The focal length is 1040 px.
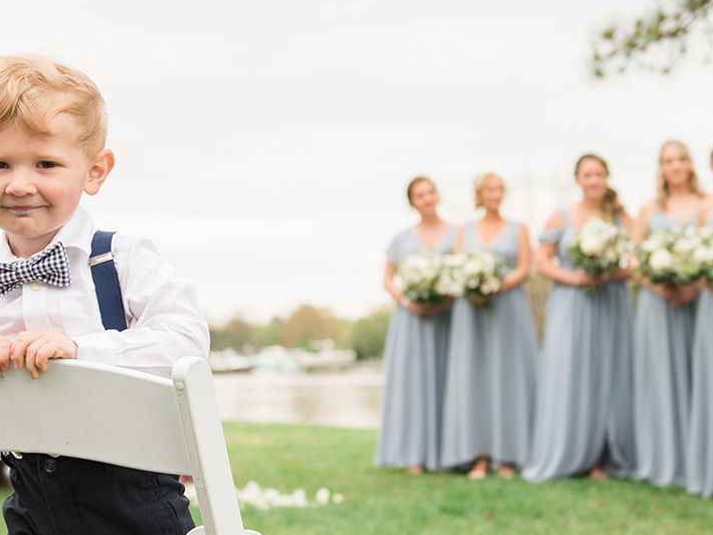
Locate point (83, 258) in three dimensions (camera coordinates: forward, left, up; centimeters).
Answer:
(218, 57, 2)

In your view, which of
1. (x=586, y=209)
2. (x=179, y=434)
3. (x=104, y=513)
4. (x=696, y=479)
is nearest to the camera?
(x=179, y=434)

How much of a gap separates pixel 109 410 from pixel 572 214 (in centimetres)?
760

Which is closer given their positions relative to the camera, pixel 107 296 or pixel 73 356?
pixel 73 356

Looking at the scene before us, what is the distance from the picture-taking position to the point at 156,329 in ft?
6.77

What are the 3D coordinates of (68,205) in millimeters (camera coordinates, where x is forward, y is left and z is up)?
(2140, 589, 126)

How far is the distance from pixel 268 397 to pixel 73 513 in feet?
45.6

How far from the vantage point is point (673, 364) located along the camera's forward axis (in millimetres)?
8158

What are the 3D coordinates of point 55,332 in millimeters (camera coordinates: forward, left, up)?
(1771, 510, -111)

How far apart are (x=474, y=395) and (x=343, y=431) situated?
4.46 m

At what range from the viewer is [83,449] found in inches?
69.1

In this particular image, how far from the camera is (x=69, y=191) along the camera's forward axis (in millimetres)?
2116

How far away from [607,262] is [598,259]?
7 cm

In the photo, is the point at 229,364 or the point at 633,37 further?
the point at 229,364

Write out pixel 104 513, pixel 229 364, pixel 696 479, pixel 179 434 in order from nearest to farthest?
pixel 179 434
pixel 104 513
pixel 696 479
pixel 229 364

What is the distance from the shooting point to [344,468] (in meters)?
9.26

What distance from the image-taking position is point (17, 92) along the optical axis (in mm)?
2038

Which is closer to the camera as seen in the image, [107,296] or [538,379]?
[107,296]

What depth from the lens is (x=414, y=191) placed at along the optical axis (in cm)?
977

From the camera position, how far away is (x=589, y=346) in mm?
8602

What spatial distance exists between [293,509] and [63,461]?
510 cm

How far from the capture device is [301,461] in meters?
9.65
